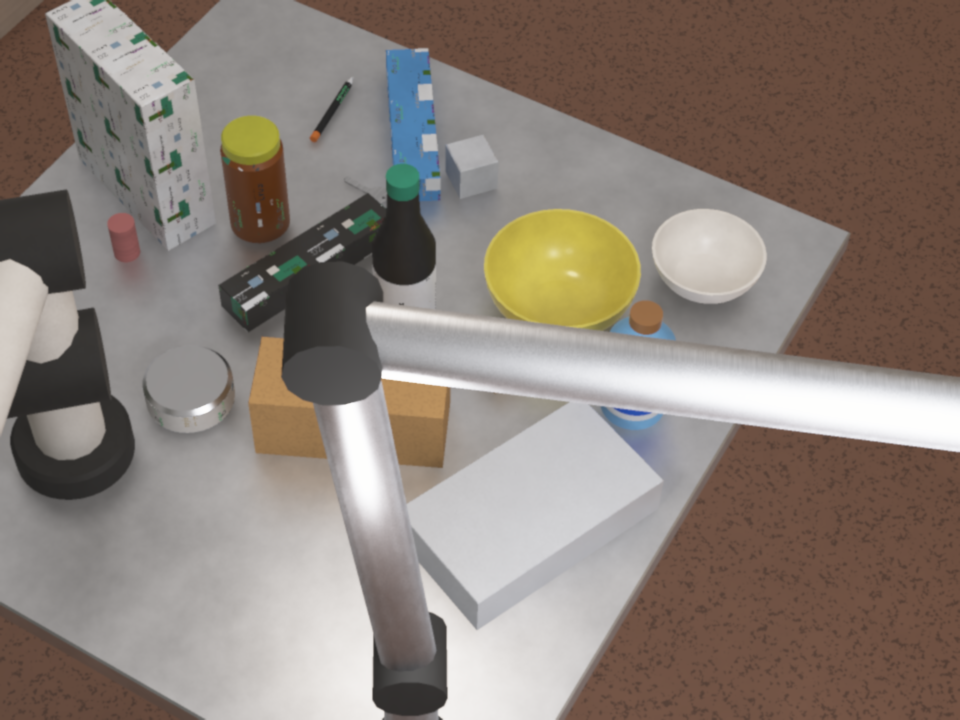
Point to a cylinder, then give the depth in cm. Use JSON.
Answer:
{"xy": [123, 237], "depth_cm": 173.0}

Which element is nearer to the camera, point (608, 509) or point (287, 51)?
point (608, 509)

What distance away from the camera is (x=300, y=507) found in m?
1.584

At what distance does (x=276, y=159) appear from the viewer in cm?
169.6

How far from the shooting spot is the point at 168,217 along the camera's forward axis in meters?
1.736

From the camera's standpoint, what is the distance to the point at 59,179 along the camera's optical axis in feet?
5.998

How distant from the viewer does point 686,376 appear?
957 millimetres

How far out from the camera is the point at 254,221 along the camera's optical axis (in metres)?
1.745

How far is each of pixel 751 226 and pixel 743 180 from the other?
1.102 meters

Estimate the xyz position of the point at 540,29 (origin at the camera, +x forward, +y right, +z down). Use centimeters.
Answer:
(304.2, 10.7, -58.6)

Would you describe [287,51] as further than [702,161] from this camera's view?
No

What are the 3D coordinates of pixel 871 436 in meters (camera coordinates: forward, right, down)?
(0.972, 0.222, 0.043)

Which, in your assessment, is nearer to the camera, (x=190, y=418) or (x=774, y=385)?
(x=774, y=385)

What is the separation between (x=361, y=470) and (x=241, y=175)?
0.714 metres

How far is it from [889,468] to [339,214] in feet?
3.541

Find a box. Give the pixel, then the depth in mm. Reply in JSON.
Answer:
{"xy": [316, 244], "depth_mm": 1734}

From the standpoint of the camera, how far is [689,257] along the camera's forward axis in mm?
1774

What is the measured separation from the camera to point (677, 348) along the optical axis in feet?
3.162

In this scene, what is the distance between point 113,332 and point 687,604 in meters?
0.978
